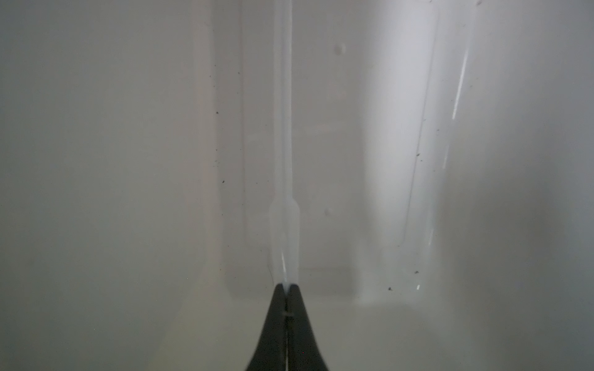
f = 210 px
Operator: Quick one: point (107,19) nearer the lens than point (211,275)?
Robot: Yes.
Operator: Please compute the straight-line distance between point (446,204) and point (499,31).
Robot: 12.5 cm.
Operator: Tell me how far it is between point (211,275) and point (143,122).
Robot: 12.8 cm.
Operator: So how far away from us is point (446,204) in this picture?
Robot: 17.9 cm.
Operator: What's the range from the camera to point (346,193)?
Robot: 17.2 cm.
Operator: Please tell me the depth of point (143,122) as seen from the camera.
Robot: 15.3 cm.
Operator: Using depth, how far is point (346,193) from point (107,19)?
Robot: 20.4 cm.
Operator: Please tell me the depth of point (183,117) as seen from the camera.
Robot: 15.3 cm.
